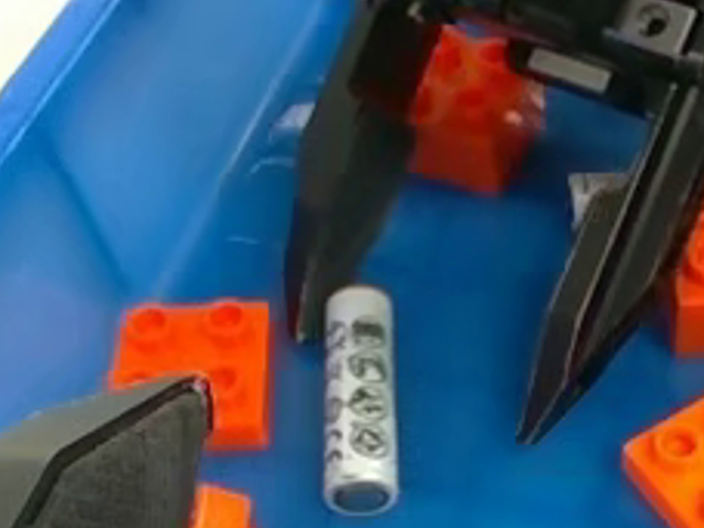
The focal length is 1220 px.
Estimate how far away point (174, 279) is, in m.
0.259
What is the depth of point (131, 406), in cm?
8.7
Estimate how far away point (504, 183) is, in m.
0.273
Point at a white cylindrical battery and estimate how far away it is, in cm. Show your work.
Pixel: (362, 399)
Edges: (361, 288), (361, 514)
Size in the image = 514 - 288 = 226 px
Real size ≈ 4.5 cm
Depth = focal length · real size / size in the image = 1220 · 4.5 / 226 = 24.3 cm
